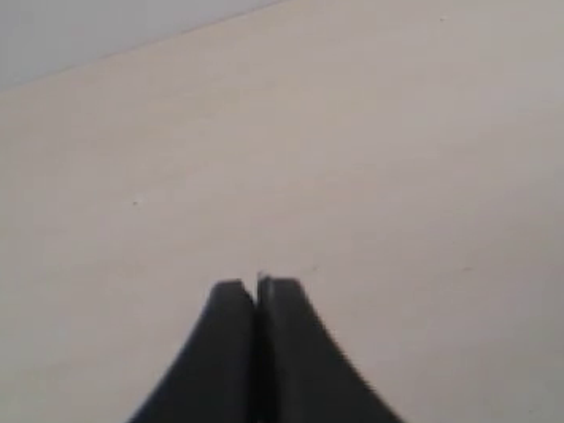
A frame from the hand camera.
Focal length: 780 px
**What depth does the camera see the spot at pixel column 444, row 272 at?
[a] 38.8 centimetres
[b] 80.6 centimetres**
[a] 38.8 centimetres

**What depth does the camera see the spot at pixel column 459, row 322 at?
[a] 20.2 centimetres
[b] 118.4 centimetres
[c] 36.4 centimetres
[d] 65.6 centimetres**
[c] 36.4 centimetres

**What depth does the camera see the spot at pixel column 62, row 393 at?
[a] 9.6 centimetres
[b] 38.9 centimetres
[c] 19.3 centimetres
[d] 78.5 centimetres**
[b] 38.9 centimetres

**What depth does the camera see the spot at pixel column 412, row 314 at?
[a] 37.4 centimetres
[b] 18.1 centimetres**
[a] 37.4 centimetres

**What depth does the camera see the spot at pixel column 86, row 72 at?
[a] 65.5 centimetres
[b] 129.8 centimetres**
[a] 65.5 centimetres

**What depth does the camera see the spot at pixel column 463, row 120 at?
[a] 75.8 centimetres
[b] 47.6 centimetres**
[b] 47.6 centimetres

